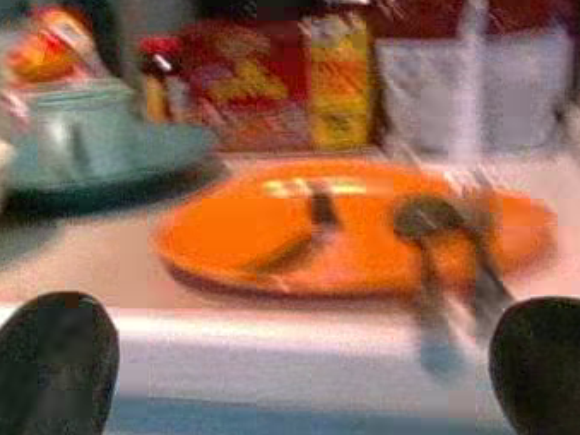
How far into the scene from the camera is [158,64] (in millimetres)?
694

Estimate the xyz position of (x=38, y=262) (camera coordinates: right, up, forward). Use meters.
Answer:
(-0.150, -0.028, 0.409)

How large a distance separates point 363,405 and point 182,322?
0.091m

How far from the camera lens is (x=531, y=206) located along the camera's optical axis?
0.402 metres

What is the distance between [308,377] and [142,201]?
10.15 inches

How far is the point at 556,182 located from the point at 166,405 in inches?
12.74

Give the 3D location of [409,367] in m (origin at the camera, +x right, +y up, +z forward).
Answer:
(0.050, -0.064, 0.292)

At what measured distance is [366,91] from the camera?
0.616m

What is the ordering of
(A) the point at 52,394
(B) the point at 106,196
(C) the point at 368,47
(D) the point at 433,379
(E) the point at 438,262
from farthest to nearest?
1. (C) the point at 368,47
2. (B) the point at 106,196
3. (E) the point at 438,262
4. (D) the point at 433,379
5. (A) the point at 52,394

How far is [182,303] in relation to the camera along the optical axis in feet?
1.118

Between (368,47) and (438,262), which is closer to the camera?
(438,262)

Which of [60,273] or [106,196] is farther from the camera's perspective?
[106,196]

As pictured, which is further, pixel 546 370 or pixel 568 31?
pixel 568 31

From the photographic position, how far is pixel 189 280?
1.211 feet

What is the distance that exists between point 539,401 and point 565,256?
11.84 inches

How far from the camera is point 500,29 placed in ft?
1.841

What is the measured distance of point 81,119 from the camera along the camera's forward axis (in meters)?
0.485

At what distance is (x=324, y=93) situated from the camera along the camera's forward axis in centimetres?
61.9

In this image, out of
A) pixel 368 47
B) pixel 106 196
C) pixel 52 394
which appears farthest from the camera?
pixel 368 47

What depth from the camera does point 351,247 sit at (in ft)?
1.291

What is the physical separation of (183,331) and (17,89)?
0.446 metres

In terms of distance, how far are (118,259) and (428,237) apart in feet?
0.583

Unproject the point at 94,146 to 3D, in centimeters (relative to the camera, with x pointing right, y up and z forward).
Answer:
(-13.8, 5.0, 49.4)
